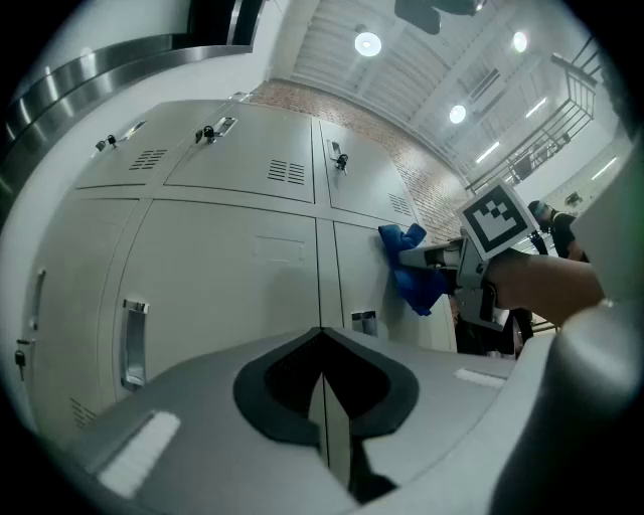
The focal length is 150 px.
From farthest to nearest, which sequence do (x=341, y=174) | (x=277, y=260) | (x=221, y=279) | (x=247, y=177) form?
(x=341, y=174)
(x=247, y=177)
(x=277, y=260)
(x=221, y=279)

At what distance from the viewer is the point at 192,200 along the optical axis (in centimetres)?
17.5

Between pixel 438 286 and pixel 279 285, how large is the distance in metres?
0.231

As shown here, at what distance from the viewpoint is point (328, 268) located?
0.696ft

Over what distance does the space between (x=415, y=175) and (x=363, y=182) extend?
226.0cm

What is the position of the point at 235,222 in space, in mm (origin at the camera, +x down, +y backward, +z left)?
(-45, -189, 117)

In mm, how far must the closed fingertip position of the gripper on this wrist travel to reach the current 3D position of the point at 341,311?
88

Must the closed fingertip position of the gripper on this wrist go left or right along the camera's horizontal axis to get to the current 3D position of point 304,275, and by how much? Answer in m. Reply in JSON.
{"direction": "left", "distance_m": 0.031}

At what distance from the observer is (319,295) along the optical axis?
0.192 meters

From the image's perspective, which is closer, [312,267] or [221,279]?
[221,279]

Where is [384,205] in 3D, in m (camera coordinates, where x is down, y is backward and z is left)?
(-0.119, -0.335, -0.148)

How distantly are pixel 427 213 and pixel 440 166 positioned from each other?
10.329ft

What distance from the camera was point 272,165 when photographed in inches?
10.09

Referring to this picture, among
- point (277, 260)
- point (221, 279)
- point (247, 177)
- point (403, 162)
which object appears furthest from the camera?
point (403, 162)

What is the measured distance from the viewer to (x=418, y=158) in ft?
8.069

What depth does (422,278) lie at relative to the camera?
21.4 cm

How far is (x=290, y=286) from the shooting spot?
18.3 centimetres

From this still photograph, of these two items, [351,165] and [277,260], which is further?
[351,165]

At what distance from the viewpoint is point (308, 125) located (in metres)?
0.385

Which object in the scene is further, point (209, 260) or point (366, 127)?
point (366, 127)

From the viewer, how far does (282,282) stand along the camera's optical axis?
18.2 cm

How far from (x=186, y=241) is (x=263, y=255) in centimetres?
10.2

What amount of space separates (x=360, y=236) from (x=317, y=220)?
81 millimetres

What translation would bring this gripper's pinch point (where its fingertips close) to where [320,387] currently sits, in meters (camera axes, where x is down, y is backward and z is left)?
(0.101, -0.035, 0.010)

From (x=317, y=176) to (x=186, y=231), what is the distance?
248mm

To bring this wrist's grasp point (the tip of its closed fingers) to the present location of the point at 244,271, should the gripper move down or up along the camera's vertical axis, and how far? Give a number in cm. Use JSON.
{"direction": "up", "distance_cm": 3.5}

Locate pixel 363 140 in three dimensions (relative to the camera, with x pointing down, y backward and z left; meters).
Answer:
(-0.440, -0.485, -0.157)
